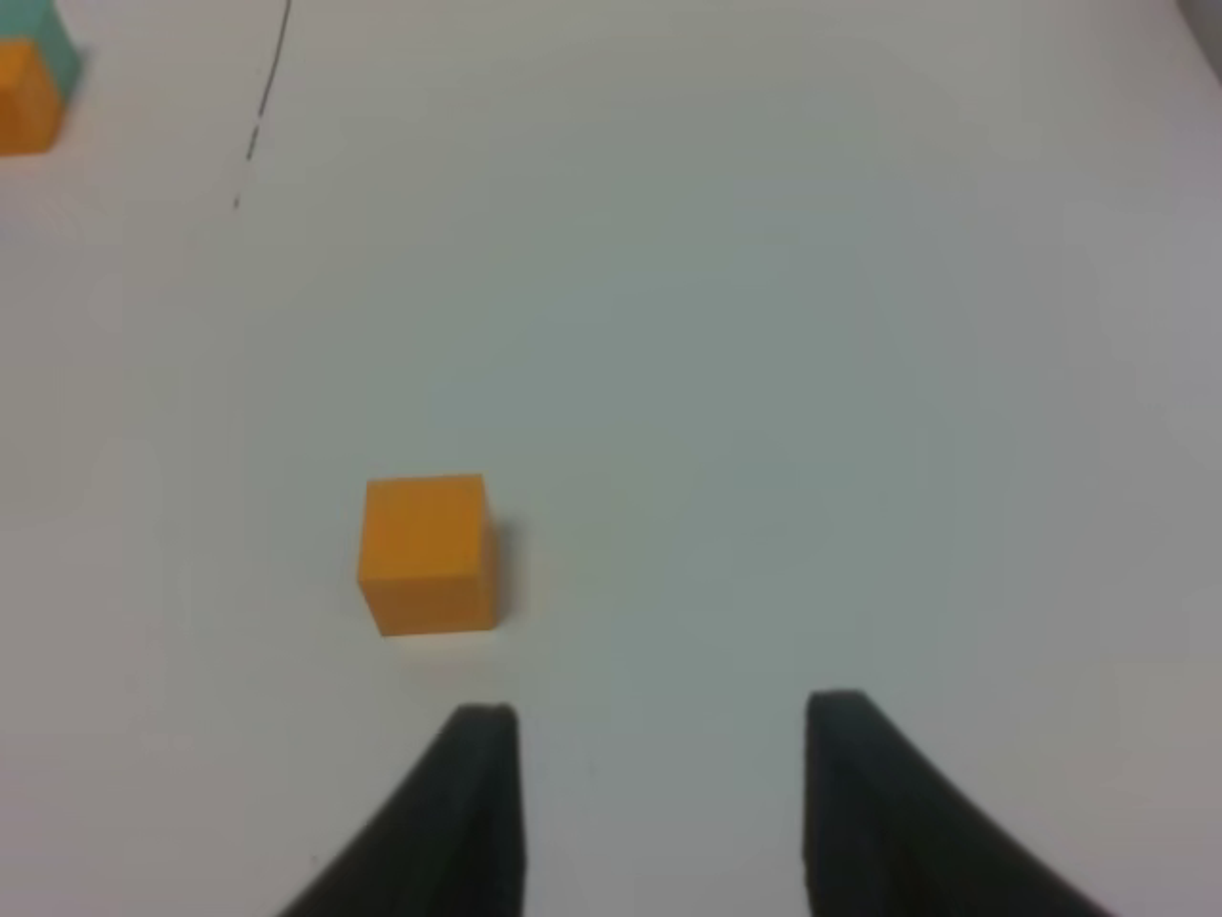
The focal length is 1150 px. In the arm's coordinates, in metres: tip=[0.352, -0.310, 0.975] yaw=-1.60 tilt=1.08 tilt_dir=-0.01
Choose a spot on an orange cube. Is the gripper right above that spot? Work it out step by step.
Orange cube: at (430, 551)
Going straight down, the gripper lands: below the image
Offset right in the image ≈ -0.068 m
Offset up in the image ≈ 0.164 m
Image right, in the arm's axes = (cos(yaw), sin(yaw)) = (cos(-1.60), sin(-1.60)) = (-0.029, -1.000)
Image up, in the arm's axes = (-sin(yaw), cos(yaw)) = (1.000, -0.029)
Move = offset right × image right + offset up × image up = -0.068 × (-0.029, -1.000) + 0.164 × (1.000, -0.029) = (0.166, 0.063) m
New position = tip + move = (0.352, -0.310) + (0.166, 0.063) = (0.518, -0.247) m
Length of the move = √(0.166² + 0.063²) = 0.178 m
Lined up (within 0.02 m)? 0.178 ≥ 0.02, so no
